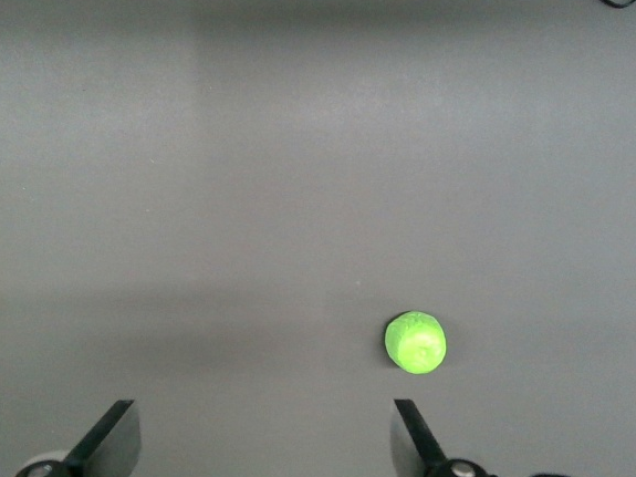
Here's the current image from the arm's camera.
Query: Compared to 200mm, is the apple wider?
Result: no
Query: I want to know how far the apple is from the camera. Use millimeters.
Result: roughly 513mm
